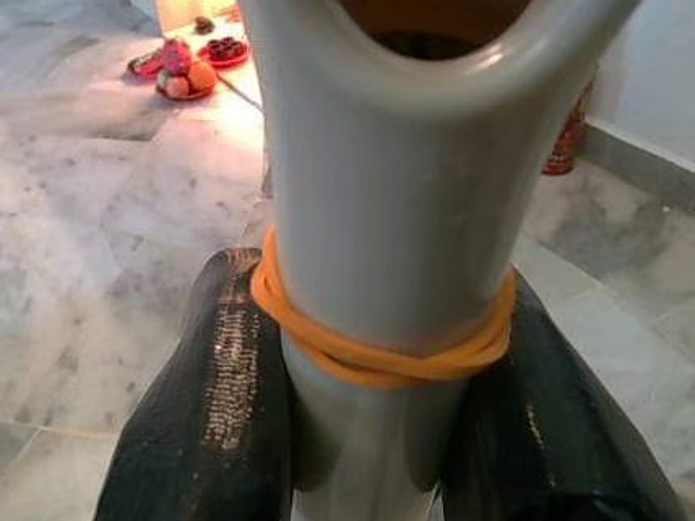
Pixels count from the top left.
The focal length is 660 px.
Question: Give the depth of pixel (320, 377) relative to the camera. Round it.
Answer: 6 cm.

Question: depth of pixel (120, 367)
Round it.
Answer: 104 cm.

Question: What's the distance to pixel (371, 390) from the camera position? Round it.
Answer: 6 cm.

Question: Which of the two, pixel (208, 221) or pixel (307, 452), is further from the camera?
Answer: Pixel (208, 221).

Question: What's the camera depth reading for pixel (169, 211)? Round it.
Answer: 134 cm.

